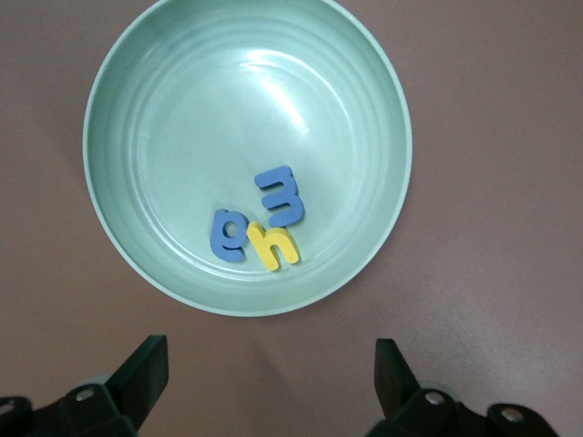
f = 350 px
Operator: If I'm looking through this camera, how far away is the green plate at pixel 164,109?
Robot: About 232 millimeters
Operator: If I'm looking through this camera, how far away is the spot at pixel 171,381?
Robot: About 261 millimeters
Operator: If I'm looking through this camera, how far away is the spot at pixel 451,260?
Robot: About 230 millimeters
Operator: If I'm looking through this camera, how far away is the spot at pixel 421,127?
Robot: About 223 millimeters
